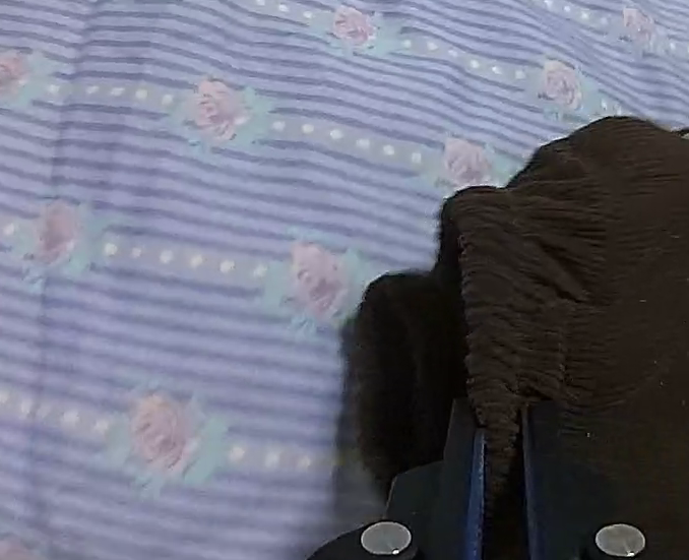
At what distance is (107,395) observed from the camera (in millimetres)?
164

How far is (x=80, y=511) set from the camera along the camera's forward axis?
0.153m

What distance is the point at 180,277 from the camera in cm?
17.8

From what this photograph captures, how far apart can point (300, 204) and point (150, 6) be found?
9.5cm

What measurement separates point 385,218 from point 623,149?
76mm

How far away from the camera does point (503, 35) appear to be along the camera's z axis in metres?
0.231

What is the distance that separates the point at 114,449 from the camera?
6.30 inches

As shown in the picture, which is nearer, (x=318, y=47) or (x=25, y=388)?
(x=25, y=388)

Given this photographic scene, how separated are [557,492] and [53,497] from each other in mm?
136

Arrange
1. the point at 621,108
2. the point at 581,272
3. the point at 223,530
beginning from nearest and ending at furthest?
the point at 581,272 < the point at 223,530 < the point at 621,108

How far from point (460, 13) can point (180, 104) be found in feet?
0.379

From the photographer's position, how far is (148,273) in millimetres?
177

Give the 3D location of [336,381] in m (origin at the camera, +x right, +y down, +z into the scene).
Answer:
(-0.003, 0.029, 0.176)

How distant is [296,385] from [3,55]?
15.5cm

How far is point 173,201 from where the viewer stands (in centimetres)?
18.5

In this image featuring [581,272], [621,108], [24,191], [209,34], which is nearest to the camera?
[581,272]

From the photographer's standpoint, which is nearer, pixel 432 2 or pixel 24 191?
pixel 24 191

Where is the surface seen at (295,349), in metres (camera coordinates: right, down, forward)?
(-0.014, 0.019, 0.177)

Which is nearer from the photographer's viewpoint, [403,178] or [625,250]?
[625,250]

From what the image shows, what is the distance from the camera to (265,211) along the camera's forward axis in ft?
0.620

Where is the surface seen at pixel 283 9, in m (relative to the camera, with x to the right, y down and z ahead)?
(-0.026, -0.097, 0.213)

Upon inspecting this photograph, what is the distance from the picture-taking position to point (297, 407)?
6.78 inches

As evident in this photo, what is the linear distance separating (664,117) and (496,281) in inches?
6.73
